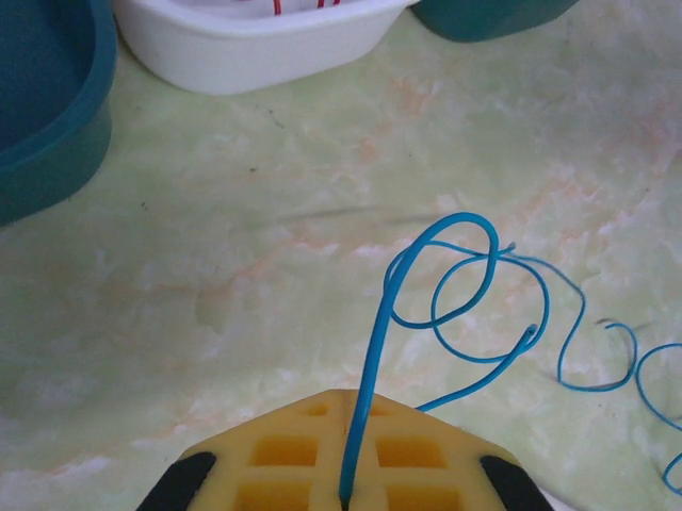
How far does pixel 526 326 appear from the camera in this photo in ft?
0.792

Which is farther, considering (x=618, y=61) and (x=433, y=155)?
(x=618, y=61)

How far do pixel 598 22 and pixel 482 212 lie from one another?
0.713ft

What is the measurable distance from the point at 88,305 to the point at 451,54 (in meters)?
0.251

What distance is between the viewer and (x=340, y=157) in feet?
0.738

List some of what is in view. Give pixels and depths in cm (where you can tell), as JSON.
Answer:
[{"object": "white tub", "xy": [256, 53], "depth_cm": 17.0}, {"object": "teal-blue cable", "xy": [375, 351]}]

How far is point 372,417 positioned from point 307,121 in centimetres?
18.0

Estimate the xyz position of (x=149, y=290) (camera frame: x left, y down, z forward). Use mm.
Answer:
(82, 15, 179)

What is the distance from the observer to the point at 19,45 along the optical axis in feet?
0.586

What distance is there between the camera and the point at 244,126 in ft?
0.691

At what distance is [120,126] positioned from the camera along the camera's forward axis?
190mm

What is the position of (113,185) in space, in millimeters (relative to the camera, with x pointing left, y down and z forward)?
(100, -31, 183)

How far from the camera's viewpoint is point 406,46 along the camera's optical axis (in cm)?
25.8

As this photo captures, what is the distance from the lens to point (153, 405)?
17.0cm

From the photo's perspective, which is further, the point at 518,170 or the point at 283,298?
the point at 518,170

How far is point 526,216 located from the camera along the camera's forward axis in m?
0.260

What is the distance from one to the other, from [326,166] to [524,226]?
13.0cm
